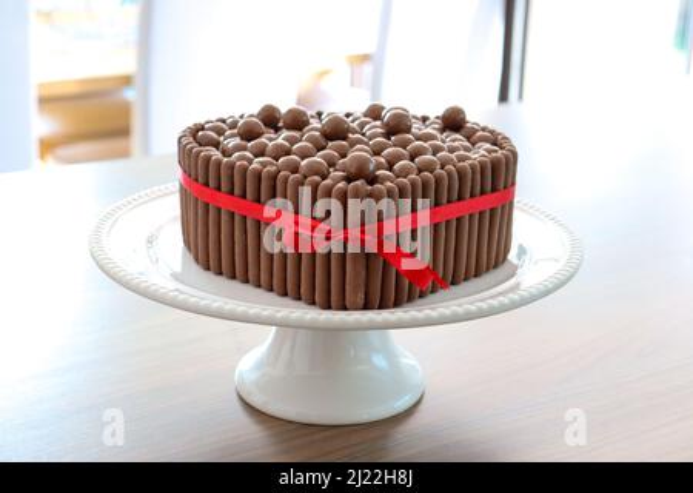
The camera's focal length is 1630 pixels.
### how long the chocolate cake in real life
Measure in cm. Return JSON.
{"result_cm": 20.5}

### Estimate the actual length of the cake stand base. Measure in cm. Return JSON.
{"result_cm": 12.0}

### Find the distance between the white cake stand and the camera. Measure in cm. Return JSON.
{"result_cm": 104.6}

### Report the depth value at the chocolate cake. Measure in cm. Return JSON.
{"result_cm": 97.3}

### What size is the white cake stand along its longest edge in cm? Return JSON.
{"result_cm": 29.9}

